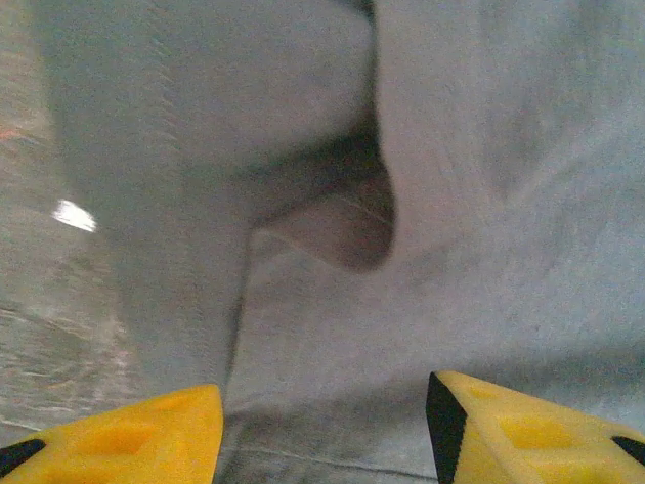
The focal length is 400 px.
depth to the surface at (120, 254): 102 mm
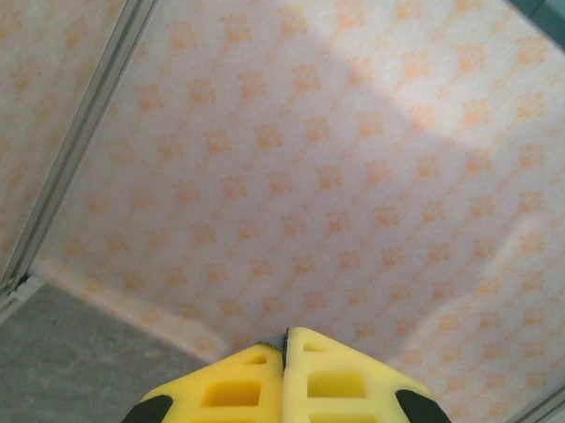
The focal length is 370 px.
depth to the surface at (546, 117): 662 mm
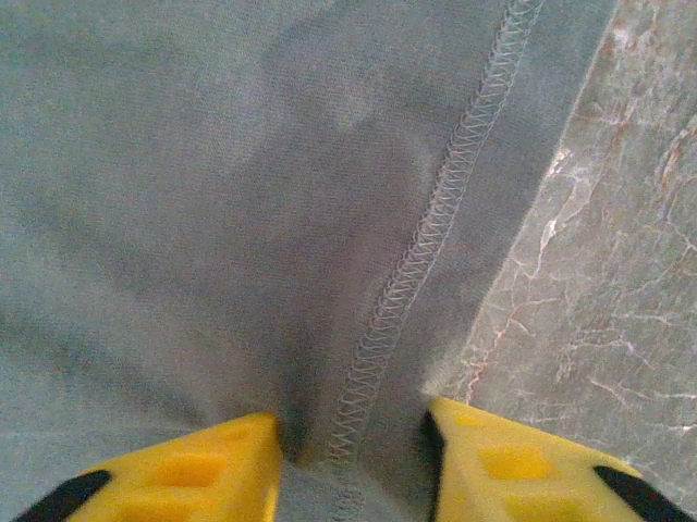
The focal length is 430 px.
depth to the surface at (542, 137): 93 mm
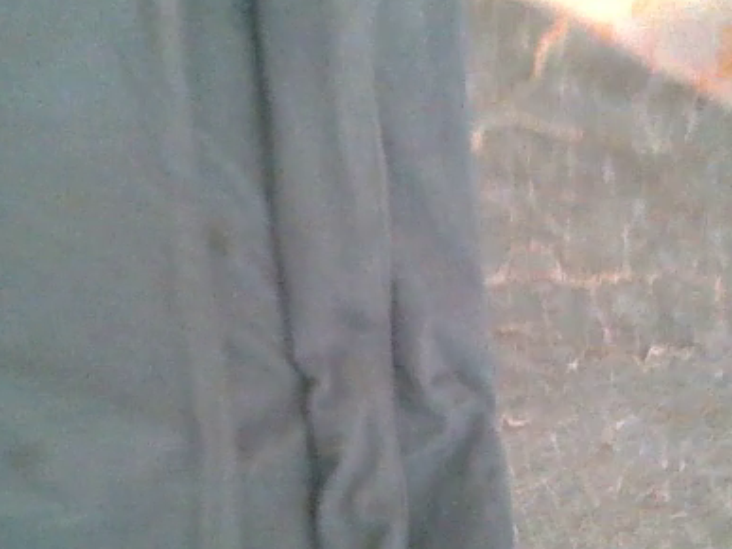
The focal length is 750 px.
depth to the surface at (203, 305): 264 mm
